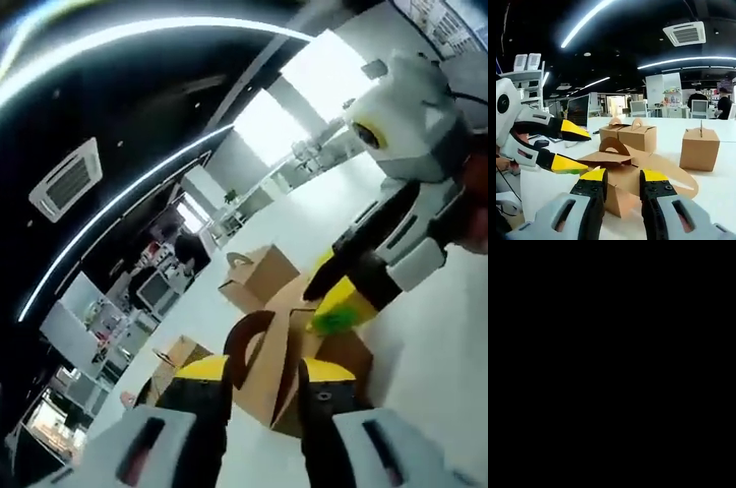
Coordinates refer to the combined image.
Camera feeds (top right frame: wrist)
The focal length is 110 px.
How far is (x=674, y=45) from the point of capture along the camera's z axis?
74.17 inches

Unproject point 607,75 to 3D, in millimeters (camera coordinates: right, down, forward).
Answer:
(-409, -2098, 4634)

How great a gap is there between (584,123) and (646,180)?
682mm

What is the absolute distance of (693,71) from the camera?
12.328 feet

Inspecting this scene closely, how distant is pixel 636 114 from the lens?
2864mm

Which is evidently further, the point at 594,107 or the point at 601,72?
the point at 594,107

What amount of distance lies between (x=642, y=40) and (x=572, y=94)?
451.5 cm

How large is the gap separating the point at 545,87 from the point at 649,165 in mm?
6132

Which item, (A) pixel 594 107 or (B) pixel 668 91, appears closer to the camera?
(B) pixel 668 91

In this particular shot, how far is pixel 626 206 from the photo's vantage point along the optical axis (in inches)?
4.54

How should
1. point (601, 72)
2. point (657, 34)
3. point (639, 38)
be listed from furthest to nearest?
point (601, 72)
point (639, 38)
point (657, 34)

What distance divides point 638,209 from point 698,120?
0.893 metres

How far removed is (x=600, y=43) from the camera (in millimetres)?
2292

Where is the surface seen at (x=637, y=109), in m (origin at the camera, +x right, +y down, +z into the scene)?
(0.596, -0.283, 2.849)

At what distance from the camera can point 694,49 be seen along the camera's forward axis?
1953 mm

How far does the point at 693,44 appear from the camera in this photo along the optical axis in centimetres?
174.7

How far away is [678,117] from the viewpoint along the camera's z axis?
2.689 meters
